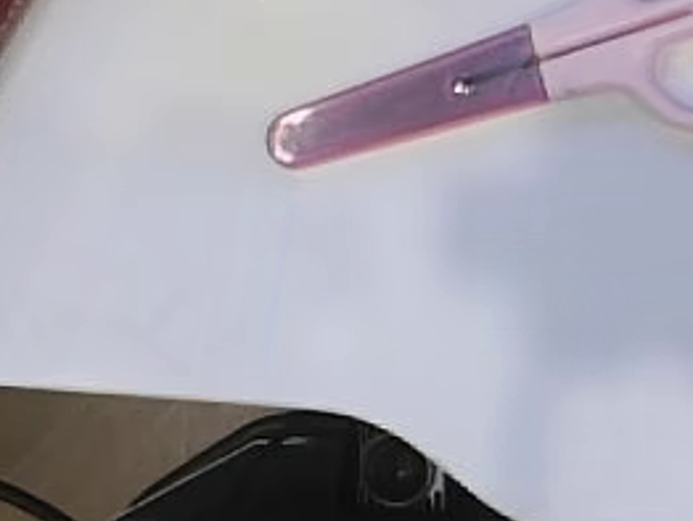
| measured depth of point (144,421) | 46.8 in |
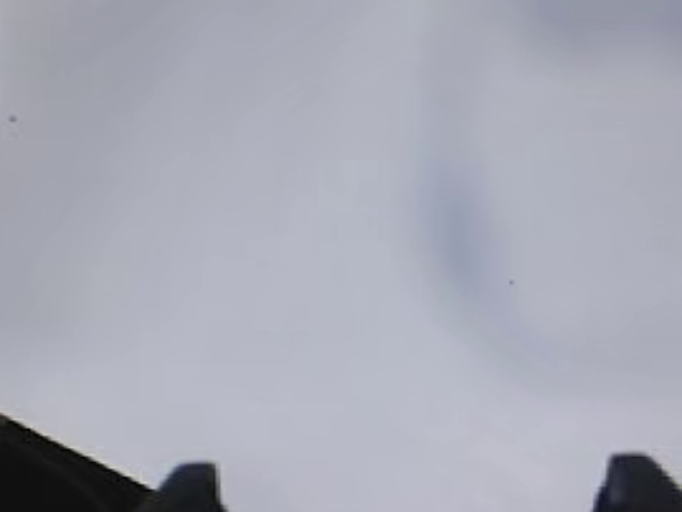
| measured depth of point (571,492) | 13.3 in |
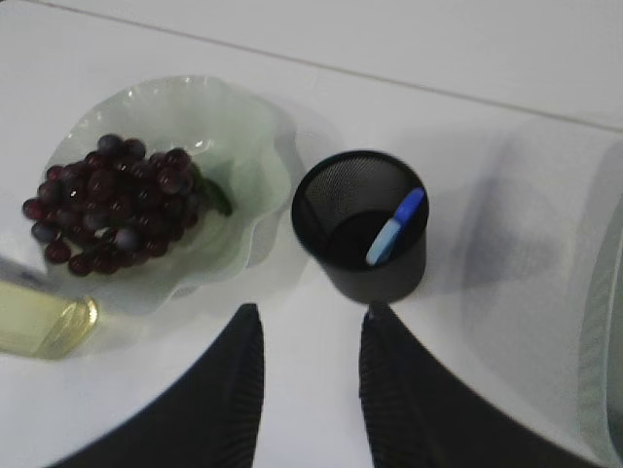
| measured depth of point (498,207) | 14.4 in |
